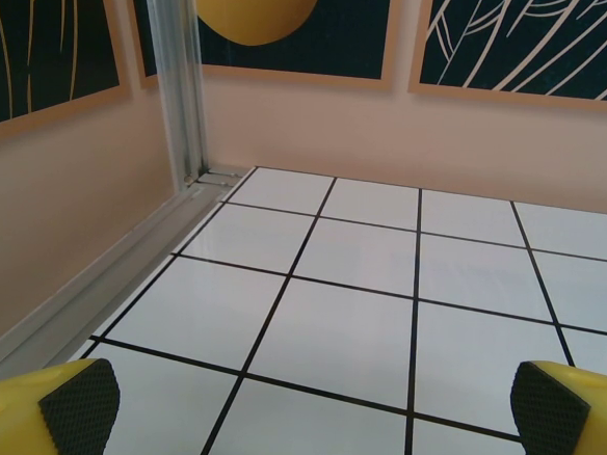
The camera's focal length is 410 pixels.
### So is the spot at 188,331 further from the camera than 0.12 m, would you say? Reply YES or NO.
YES

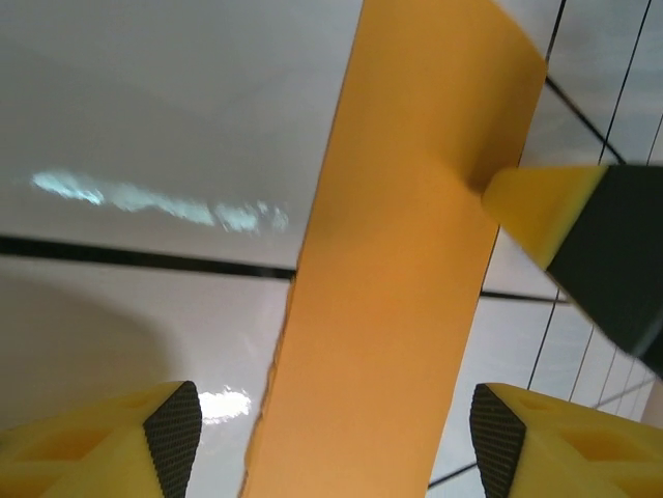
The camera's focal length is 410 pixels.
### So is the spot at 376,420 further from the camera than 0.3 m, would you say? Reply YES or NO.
NO

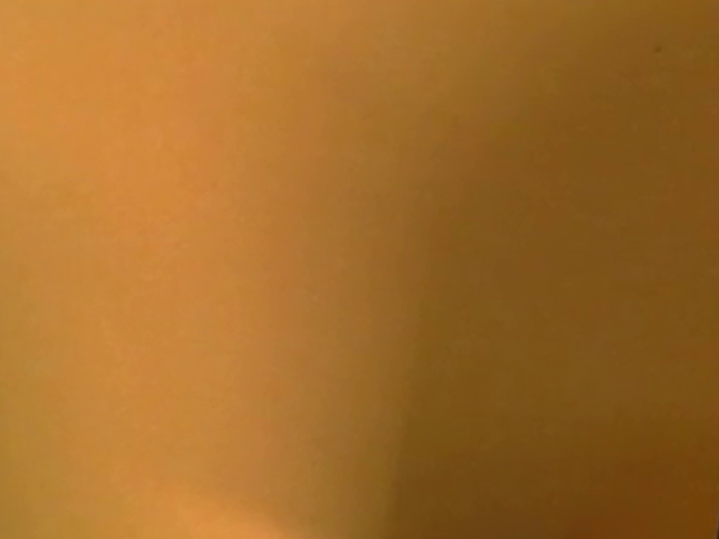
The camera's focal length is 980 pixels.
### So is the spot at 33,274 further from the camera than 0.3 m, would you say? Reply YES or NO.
NO

